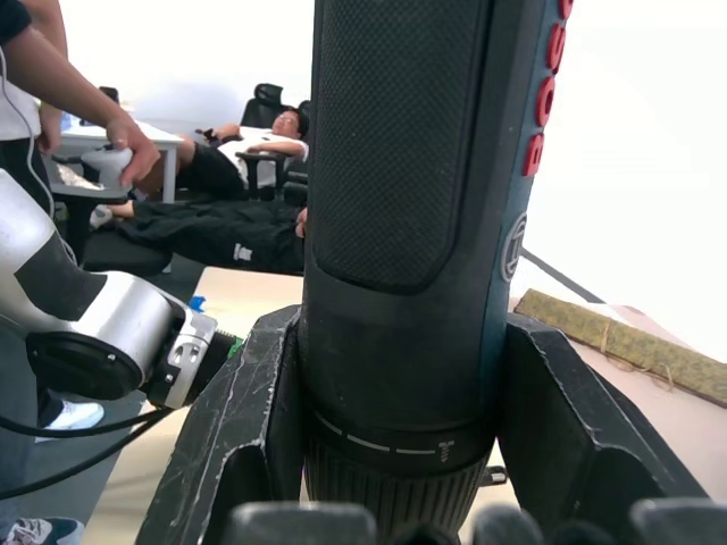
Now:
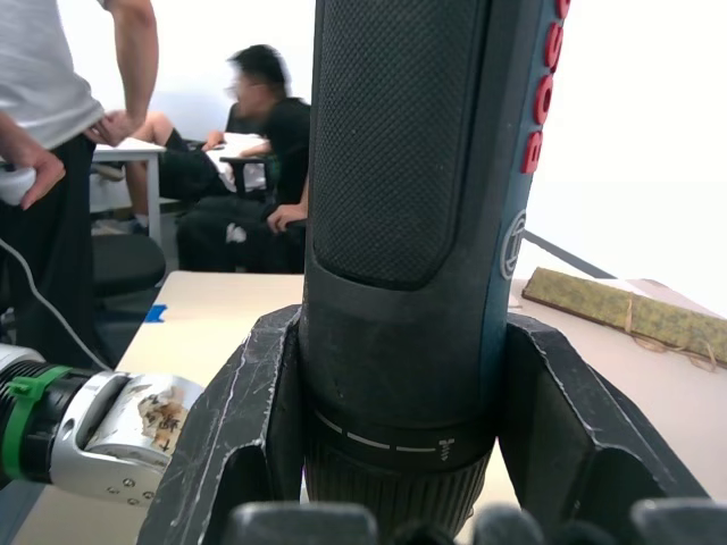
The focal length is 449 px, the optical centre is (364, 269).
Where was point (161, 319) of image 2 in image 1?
[201, 309]
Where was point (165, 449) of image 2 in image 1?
hidden
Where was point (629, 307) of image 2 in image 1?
[606, 330]
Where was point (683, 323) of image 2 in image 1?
[650, 347]
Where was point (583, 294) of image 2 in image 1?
[567, 316]
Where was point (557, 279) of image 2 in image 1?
[545, 301]
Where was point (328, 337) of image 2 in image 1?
on the gripper
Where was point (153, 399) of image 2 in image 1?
hidden
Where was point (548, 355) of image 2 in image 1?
on the gripper
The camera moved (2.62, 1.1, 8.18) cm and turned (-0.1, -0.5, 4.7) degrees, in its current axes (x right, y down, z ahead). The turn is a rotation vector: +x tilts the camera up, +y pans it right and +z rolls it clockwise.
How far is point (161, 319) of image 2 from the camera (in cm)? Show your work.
Same point in image 1: (201, 309)
Lens distortion: small
With the camera's turn undone = (201, 309) rotated by (0.1, 0.5, -4.7) degrees = (209, 321)
Disparity in x = 209 - 161 = 48 px
Pixels from centre = 209 - 364 = -155 px
Depth = (focal length · move right - pixels from centre · move ahead) / disparity = (449 · 2.62 - (-155) · 8.18) / 48 = (1176.38 - (-1267.9)) / 48 = 2444.28 / 48 = 50.9 cm
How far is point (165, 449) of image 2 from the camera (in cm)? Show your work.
Same point in image 1: hidden, so can't triangulate
Depth by eye ≈ 21.9 cm
